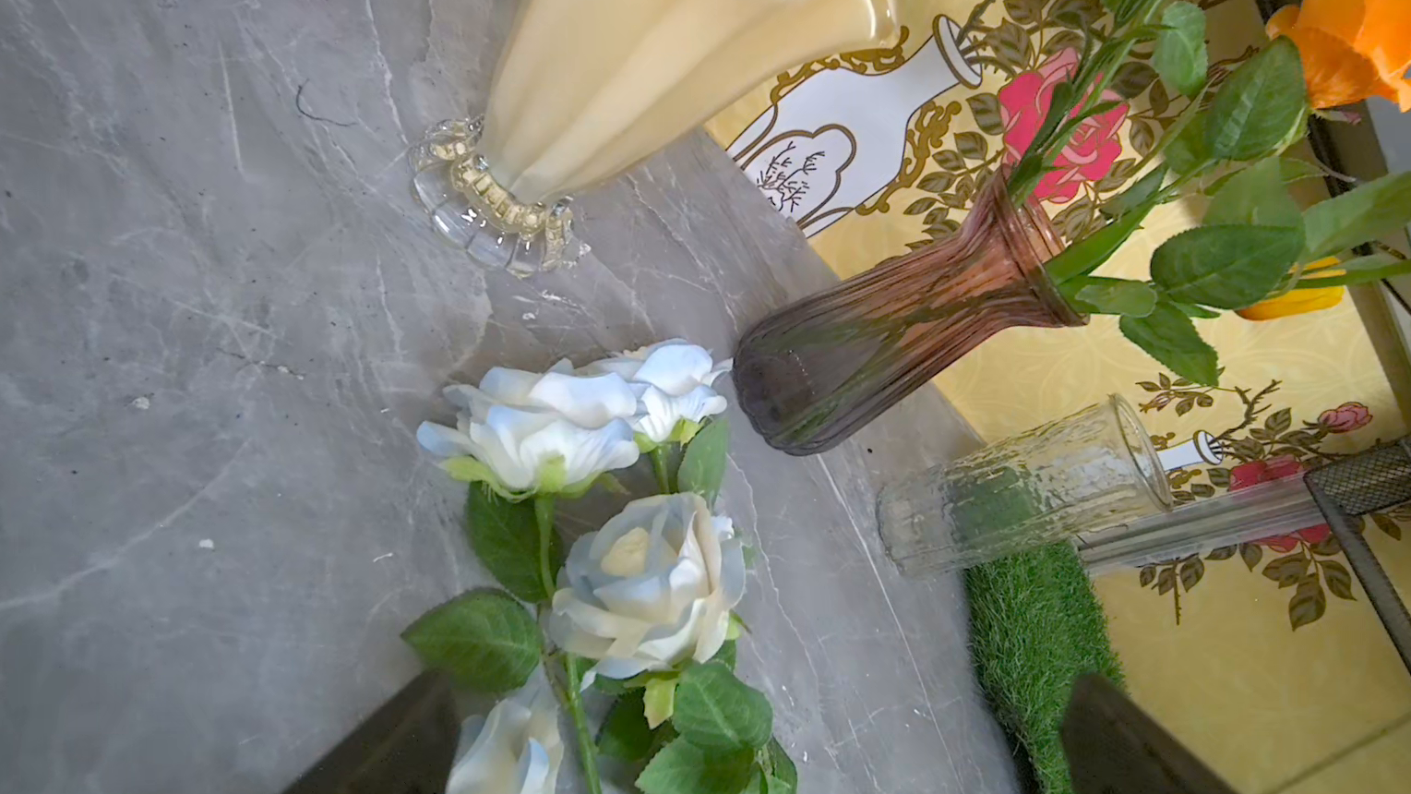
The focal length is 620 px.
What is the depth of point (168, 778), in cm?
18.1
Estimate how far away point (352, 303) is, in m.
0.275
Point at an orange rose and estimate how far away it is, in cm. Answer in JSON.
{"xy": [1364, 28], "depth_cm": 29.2}
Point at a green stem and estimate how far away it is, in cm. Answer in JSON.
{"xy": [570, 692], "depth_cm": 26.6}
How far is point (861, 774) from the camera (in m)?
0.385
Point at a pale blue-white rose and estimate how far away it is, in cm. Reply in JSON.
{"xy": [650, 589], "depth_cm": 23.0}
